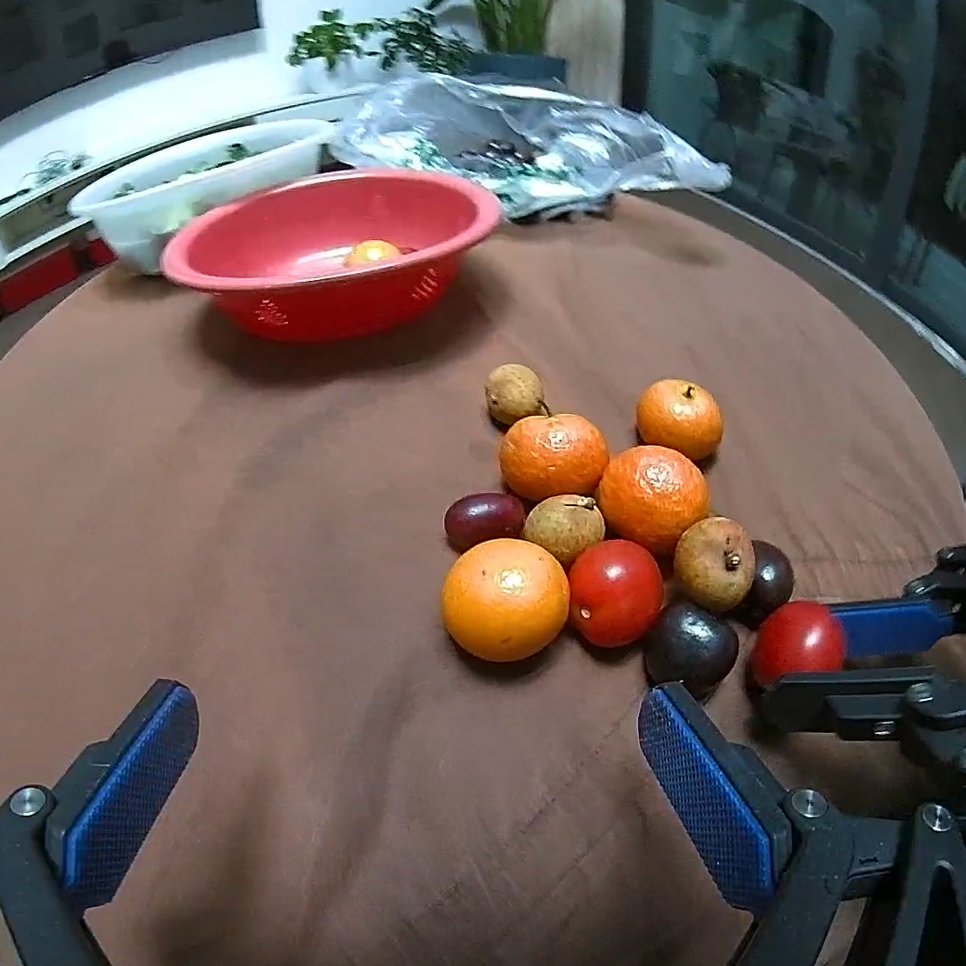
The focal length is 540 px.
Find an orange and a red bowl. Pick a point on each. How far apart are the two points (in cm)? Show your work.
Orange: at (503, 594), depth ≈ 15.6 cm
Red bowl: at (271, 253), depth ≈ 35.5 cm
Difference across the image ≈ 26.8 cm
Depth difference = 35.5 - 15.6 = 19.9 cm
Straight-line distance = √(difference across the image² + depth difference²) = √(26.8² + 19.9²) = 33.4 cm
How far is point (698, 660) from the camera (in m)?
0.148
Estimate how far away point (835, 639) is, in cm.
12.9
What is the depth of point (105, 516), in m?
0.228
